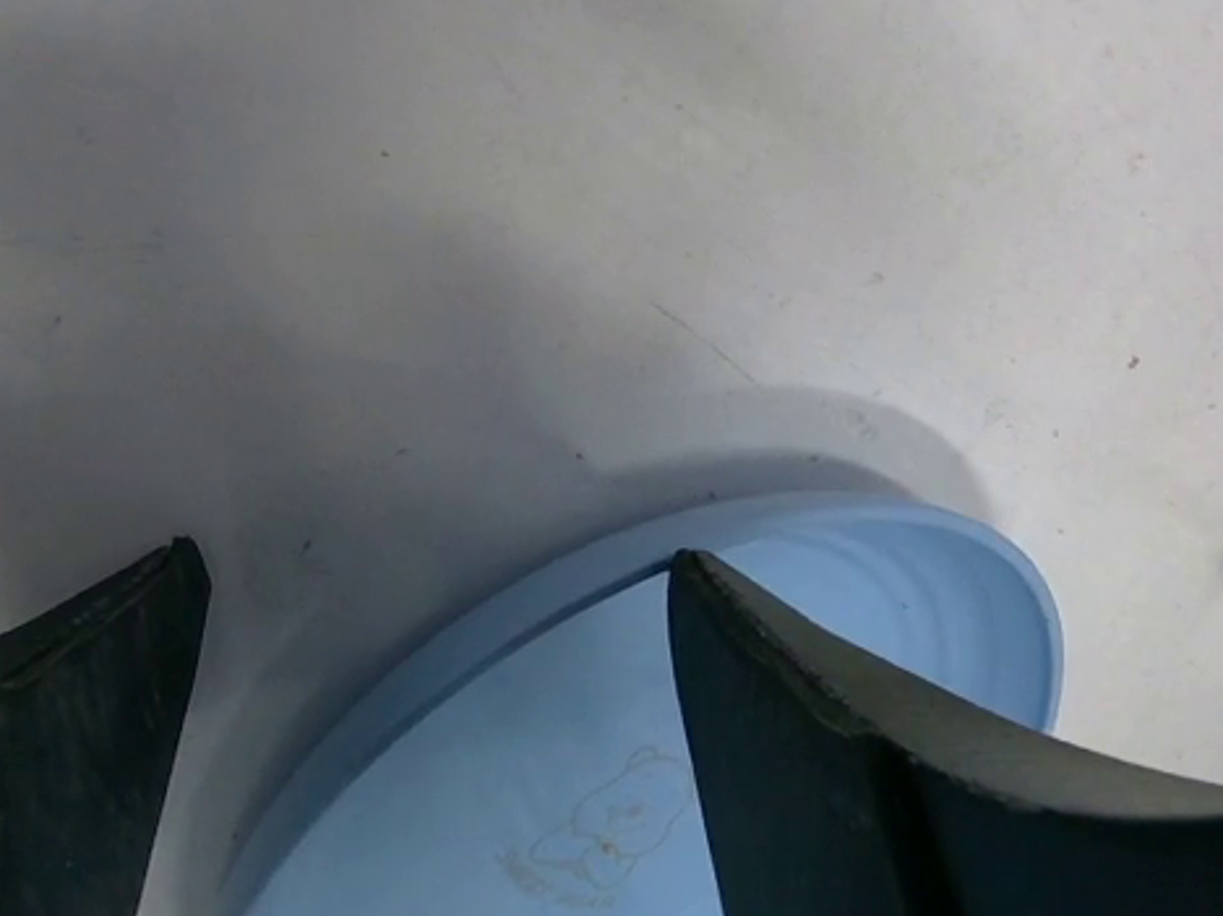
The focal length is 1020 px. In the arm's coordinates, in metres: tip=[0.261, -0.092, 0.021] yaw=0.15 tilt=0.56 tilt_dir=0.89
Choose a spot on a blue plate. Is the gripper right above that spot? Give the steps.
Blue plate: at (470, 883)
Spot straight below the gripper: (392, 512)
Gap right in the image ~ 0.014 m
Gap up in the image ~ -0.095 m
Image right, in the arm's axes = (cos(yaw), sin(yaw)) = (cos(0.15), sin(0.15)) = (0.989, 0.149)
Image up, in the arm's axes = (-sin(yaw), cos(yaw)) = (-0.149, 0.989)
Move = gap right * image right + gap up * image up = 0.014 * (0.989, 0.149) + (-0.095) * (-0.149, 0.989) = (0.028, -0.092) m
Target = tip + move = (0.261, -0.092) + (0.028, -0.092) = (0.289, -0.184) m
Length of the move = sqrt(0.028**2 + (-0.092)**2) = 0.096 m
Lined up (within 0.02 m)? 0.096 >= 0.02, so no
